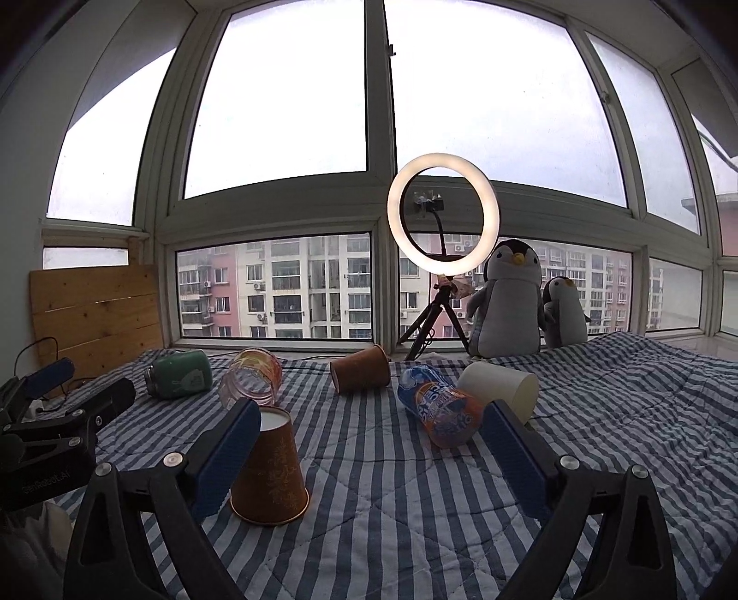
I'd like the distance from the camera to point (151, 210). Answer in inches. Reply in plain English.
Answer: Looking through the camera, point (151, 210) is about 26.5 inches away.
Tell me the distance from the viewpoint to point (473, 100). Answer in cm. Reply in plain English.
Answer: Measured from the camera, point (473, 100) is 64.1 centimetres away.
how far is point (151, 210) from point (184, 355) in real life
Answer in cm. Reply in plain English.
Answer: The straight-line distance between point (184, 355) and point (151, 210) is 62.1 centimetres.
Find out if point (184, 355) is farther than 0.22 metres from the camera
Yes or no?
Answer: Yes.
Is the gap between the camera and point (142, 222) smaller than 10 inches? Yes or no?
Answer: No.
